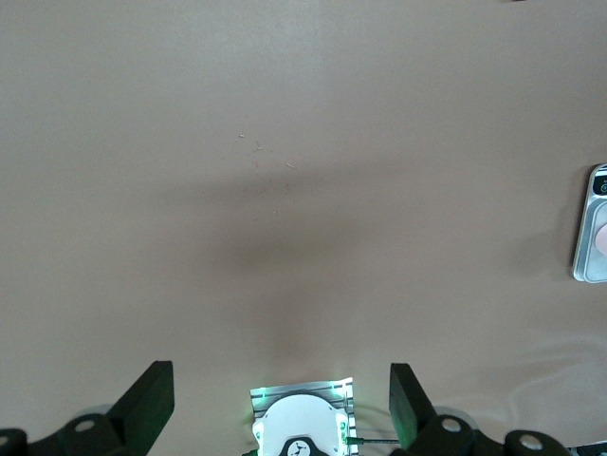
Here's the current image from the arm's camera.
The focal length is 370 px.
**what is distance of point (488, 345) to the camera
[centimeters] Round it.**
~69 cm

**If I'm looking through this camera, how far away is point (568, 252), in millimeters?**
~625 mm

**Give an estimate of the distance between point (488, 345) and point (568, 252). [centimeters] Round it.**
~22 cm

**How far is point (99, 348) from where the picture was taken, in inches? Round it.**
~25 in

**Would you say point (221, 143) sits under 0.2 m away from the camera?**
no

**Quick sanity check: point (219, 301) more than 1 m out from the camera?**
no

